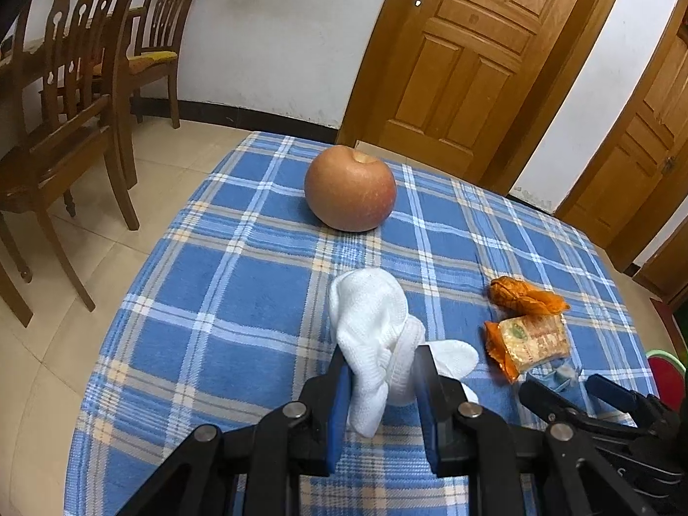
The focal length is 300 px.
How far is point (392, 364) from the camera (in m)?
0.116
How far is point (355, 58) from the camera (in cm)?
113.0
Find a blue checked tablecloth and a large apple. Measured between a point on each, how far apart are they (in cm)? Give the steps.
Blue checked tablecloth: at (233, 304), depth: about 17.4 cm
Large apple: at (350, 189), depth: about 21.4 cm
Difference across the image: about 10.8 cm
Depth difference = 21.4 - 17.4 = 4.0 cm
Distance = sqrt(difference across the image^2 + depth difference^2) = sqrt(10.8^2 + 4.0^2) = 11.5 cm
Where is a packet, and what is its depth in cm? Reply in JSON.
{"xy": [530, 343], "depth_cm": 20.4}
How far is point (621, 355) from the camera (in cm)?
27.0
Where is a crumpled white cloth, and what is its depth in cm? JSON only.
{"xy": [373, 329], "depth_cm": 11.6}
